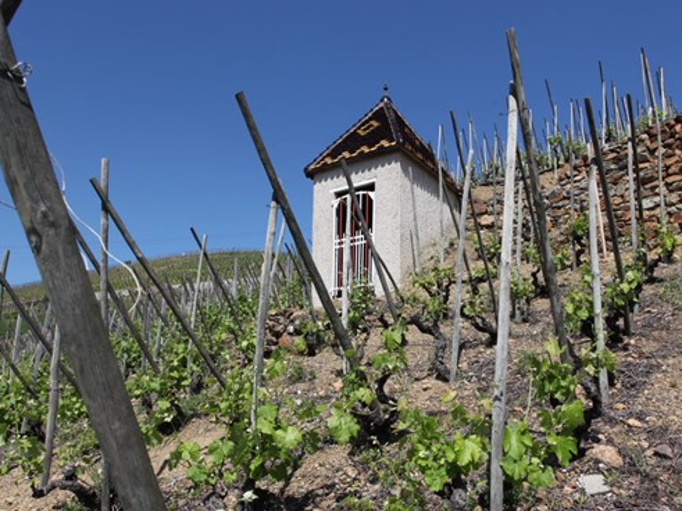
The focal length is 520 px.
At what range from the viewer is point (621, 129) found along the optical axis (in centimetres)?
1224

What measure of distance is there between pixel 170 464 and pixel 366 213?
8.50 metres

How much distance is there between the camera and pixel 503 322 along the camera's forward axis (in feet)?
8.22

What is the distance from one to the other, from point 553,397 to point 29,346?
15.6 meters

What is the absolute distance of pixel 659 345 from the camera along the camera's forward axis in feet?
16.4

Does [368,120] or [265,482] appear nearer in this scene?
[265,482]

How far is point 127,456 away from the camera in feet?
5.54

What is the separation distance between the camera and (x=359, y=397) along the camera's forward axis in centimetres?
359

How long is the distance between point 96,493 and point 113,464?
259 centimetres

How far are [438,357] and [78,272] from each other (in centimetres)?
404

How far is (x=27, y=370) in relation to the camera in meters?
9.44

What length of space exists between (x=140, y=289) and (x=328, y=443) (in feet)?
6.31

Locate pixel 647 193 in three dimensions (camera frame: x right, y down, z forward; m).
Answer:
(5.89, -1.19, 9.73)

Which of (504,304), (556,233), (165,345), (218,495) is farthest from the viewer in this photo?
(556,233)

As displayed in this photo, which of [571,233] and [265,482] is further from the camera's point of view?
[571,233]

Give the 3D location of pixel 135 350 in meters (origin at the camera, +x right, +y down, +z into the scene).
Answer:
(-3.72, 1.73, 9.62)

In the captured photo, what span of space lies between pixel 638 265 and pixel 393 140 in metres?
5.83

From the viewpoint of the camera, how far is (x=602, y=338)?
3.70 m

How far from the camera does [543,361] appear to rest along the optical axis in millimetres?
2916

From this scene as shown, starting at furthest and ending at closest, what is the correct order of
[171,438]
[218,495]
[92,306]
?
[171,438], [218,495], [92,306]

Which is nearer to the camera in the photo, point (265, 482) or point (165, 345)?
point (265, 482)

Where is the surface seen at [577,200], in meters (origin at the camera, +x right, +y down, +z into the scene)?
(5.02, -1.16, 10.83)

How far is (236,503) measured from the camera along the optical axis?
3123 millimetres
